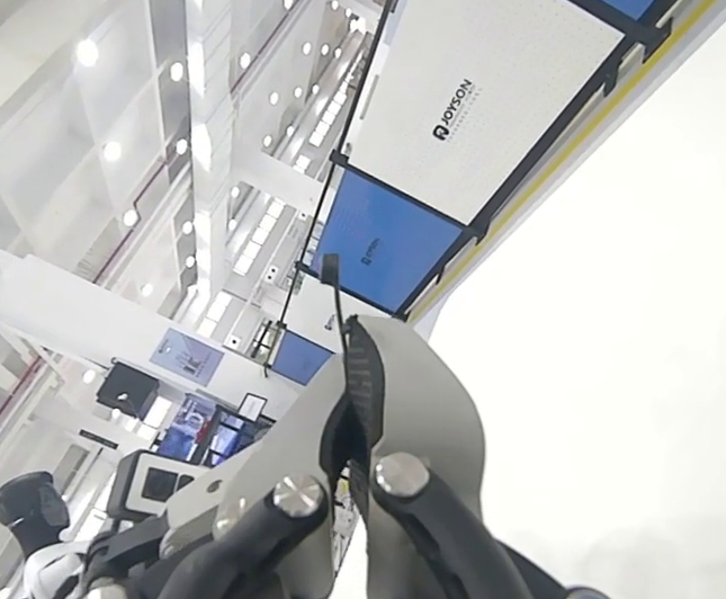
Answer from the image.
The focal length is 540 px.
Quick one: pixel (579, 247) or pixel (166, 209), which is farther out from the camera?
pixel (166, 209)
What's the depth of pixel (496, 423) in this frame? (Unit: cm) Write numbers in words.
thirty-eight centimetres
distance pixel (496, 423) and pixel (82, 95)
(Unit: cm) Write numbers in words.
five hundred sixty-one centimetres
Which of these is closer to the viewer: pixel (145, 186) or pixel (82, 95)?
pixel (82, 95)
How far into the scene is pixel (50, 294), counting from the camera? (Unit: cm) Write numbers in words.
four hundred thirty-one centimetres
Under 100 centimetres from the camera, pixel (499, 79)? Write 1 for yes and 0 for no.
0
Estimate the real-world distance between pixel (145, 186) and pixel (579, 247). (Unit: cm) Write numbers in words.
six hundred fifty-nine centimetres
